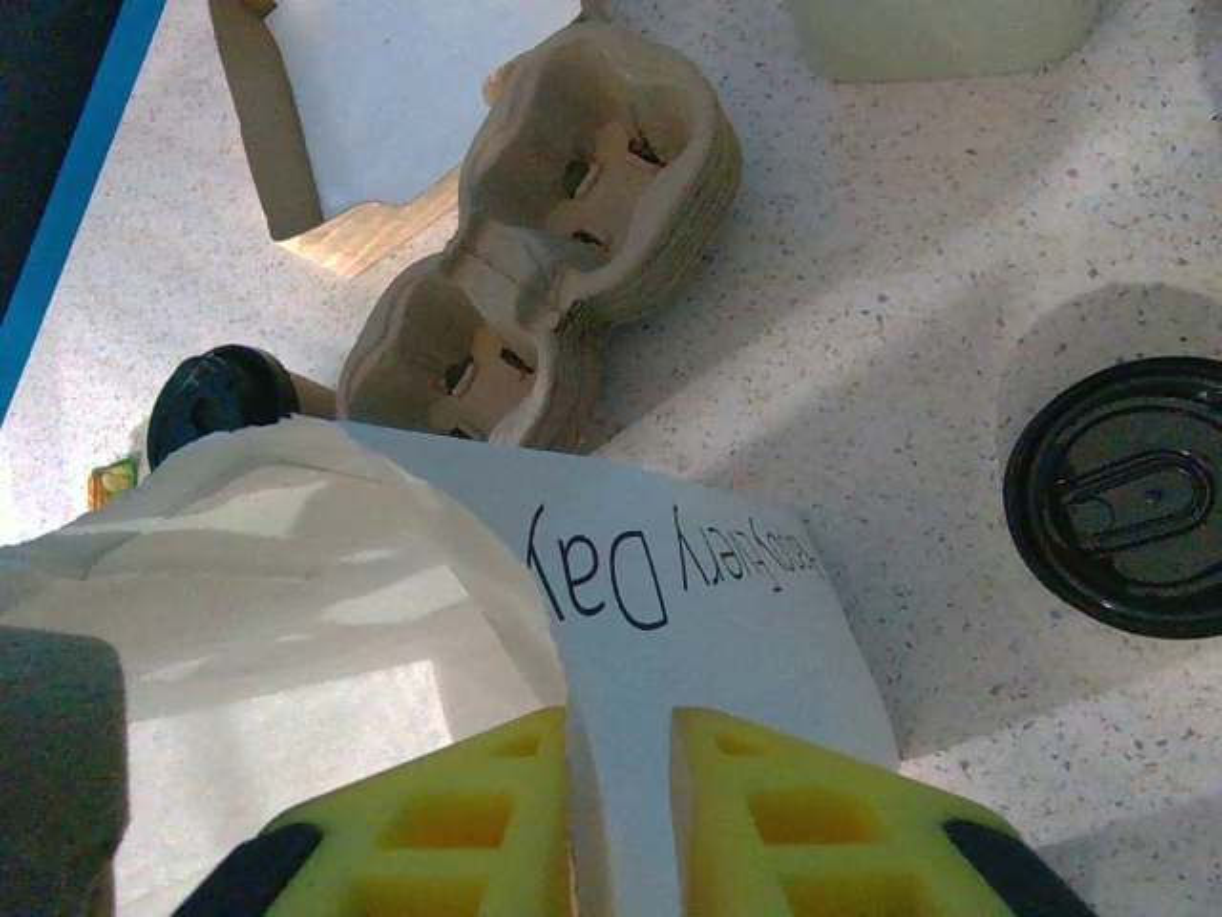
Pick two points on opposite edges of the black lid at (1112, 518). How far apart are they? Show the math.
Actual size ≈ 8.5 cm
Edges: (1112, 367), (1112, 625)
Size in pixels = 625 - 367 = 258 px
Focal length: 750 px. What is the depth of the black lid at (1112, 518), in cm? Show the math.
Distance = focal length * actual size / size in pixels = 750 * 8.5 / 258 = 24.7 cm
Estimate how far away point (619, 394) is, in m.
0.370
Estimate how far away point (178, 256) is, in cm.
53.2
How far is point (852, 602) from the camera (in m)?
0.312
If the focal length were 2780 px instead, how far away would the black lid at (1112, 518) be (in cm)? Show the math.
Distance = focal length * actual size / size in pixels = 2780 * 8.5 / 258 = 91.6 cm
